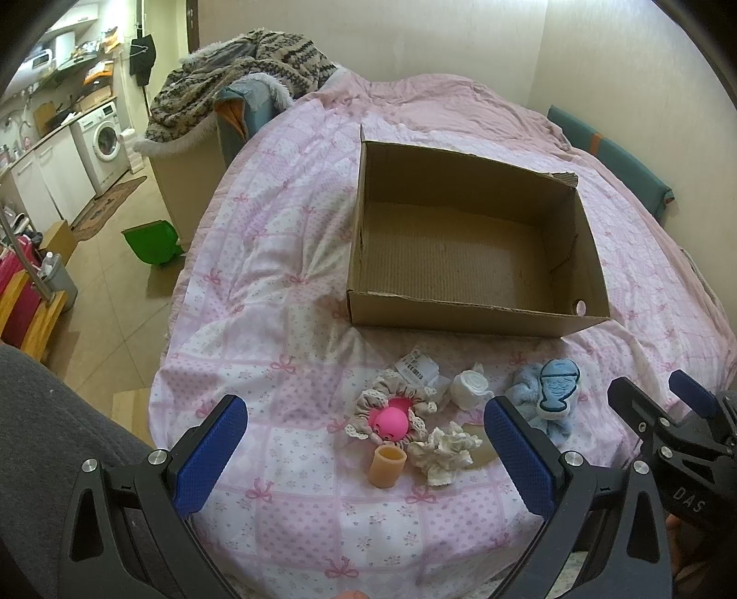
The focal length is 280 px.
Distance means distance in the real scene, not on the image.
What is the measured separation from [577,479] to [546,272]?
368 millimetres

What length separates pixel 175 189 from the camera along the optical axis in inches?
27.78

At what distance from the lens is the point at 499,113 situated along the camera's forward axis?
100.7 cm

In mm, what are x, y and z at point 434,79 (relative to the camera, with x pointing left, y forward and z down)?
(-369, 1098, -1247)

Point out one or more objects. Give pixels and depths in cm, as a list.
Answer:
- bed (286,258): 35.4 cm
- box (465,318): 25.3 cm
- pink toy (390,420): 20.7 cm

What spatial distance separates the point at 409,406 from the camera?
22.4cm

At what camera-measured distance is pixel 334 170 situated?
49.4 centimetres

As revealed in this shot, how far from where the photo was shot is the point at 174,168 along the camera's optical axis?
636 millimetres

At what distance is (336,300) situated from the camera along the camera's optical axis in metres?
0.312

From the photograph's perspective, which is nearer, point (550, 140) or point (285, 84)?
point (285, 84)

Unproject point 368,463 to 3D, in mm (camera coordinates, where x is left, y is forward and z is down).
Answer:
(-3, 212, 124)

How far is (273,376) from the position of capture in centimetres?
25.9

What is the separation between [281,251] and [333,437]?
0.797 ft

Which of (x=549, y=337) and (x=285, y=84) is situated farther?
(x=285, y=84)

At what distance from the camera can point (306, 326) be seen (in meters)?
0.290

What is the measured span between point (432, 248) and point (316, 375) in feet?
0.697

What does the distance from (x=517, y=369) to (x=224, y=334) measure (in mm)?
320

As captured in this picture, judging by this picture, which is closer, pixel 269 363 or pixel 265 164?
pixel 269 363
